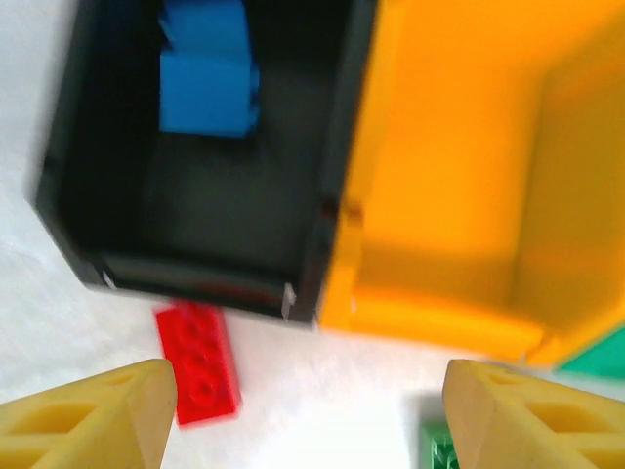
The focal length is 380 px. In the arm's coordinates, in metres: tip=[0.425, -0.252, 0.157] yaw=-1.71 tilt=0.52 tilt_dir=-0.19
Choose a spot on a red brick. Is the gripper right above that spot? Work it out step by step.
Red brick: at (200, 362)
Spot straight below the gripper: (303, 321)
Error right in the picture ≈ -0.055 m
Error up in the picture ≈ -0.024 m
Picture right, in the arm's axes = (cos(yaw), sin(yaw)) = (cos(-1.71), sin(-1.71)) = (-0.139, -0.990)
Picture up, in the arm's axes = (-sin(yaw), cos(yaw)) = (0.990, -0.139)
Move = error right × picture right + error up × picture up = -0.055 × (-0.139, -0.990) + (-0.024) × (0.990, -0.139) = (-0.016, 0.058) m
New position = tip + move = (0.425, -0.252) + (-0.016, 0.058) = (0.409, -0.194) m
Length of the move = √((-0.016)² + 0.058²) = 0.060 m
Lined up (within 0.02 m)? 0.060 ≥ 0.02, so no
